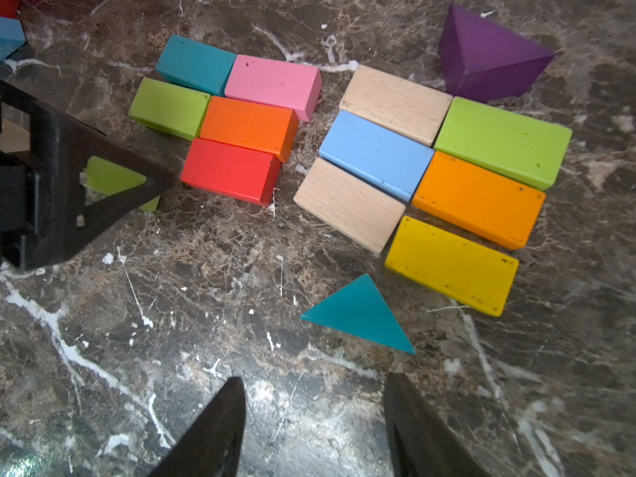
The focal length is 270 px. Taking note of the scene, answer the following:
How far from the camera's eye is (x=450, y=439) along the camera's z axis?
0.066 m

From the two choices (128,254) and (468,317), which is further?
(128,254)

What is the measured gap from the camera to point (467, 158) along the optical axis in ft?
0.476

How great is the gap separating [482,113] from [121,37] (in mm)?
282

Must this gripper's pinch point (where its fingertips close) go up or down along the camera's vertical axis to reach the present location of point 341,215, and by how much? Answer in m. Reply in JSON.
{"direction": "up", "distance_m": 0.062}

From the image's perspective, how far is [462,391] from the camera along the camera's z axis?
0.142m

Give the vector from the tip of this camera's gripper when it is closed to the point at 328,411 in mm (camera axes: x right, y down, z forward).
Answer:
(6, 42, 58)

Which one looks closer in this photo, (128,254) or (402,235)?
(402,235)

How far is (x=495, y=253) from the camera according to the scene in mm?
135

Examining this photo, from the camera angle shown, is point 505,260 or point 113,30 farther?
point 113,30

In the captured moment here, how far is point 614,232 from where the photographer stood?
13.9cm

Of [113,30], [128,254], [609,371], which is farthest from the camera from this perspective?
[113,30]

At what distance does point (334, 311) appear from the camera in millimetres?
131

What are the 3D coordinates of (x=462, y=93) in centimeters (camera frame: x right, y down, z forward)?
(8.1, -7.6, 15.1)

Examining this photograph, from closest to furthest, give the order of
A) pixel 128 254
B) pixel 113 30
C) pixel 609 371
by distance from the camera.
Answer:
1. pixel 609 371
2. pixel 128 254
3. pixel 113 30

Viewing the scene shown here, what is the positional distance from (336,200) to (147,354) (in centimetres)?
15.9

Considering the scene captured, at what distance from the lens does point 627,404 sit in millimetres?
128

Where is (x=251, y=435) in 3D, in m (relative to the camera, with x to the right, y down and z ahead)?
(-0.040, 0.110, 0.160)

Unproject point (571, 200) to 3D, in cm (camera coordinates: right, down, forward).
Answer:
(13.7, -1.9, 14.5)

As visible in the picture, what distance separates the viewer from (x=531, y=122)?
0.140 metres

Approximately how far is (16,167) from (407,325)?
19.6cm

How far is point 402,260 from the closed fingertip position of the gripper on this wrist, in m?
0.076

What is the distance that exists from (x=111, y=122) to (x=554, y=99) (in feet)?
1.009

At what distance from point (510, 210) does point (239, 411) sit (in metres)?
0.149

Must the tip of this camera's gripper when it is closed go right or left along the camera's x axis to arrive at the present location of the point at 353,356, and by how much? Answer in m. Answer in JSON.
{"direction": "right", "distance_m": 0.021}

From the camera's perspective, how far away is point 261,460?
0.157 m

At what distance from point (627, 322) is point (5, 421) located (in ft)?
1.299
